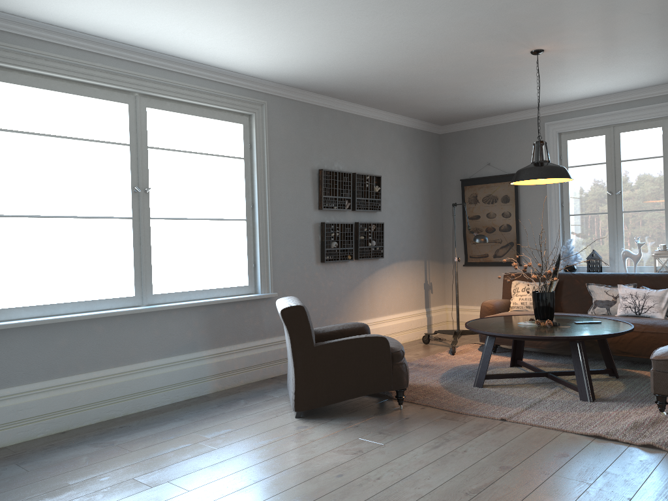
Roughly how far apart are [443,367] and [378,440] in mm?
1974

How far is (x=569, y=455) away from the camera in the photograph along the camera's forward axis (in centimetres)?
318

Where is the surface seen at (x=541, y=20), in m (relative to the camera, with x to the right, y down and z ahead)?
(1.47, -1.60, 4.10)

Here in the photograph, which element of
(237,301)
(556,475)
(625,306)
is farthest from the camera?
(625,306)

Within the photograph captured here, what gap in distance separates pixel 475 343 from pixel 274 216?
109 inches

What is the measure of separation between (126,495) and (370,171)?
179 inches

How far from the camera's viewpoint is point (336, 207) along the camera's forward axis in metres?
6.07

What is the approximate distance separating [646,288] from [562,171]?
178cm

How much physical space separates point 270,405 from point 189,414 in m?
0.60

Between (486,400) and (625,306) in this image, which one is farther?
(625,306)

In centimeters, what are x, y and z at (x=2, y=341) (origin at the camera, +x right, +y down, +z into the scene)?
(-211, 60, 368)

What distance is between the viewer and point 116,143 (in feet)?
14.2

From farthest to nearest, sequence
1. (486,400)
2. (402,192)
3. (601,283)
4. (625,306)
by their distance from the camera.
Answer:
(402,192)
(601,283)
(625,306)
(486,400)

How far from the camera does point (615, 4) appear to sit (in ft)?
12.7

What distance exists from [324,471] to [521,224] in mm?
4866

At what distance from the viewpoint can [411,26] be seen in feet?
13.5

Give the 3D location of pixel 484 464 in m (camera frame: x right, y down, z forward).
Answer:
(0.80, 1.16, 3.08)

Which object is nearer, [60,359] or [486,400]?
[60,359]

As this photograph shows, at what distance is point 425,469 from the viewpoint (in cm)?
304

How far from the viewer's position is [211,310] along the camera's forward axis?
4.90 m

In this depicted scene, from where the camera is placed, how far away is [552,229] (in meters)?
6.79

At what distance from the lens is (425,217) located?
746 centimetres

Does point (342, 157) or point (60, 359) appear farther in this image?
point (342, 157)
